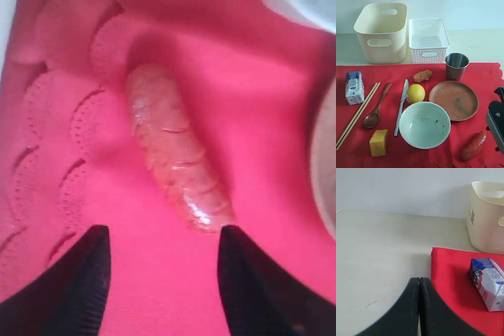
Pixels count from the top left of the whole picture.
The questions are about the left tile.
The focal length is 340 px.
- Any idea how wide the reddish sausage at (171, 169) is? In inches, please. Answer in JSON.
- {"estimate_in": 1.1}
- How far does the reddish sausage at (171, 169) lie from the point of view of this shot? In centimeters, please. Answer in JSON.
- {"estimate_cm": 16.1}
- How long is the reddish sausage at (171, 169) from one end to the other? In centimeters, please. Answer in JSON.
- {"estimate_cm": 8.7}
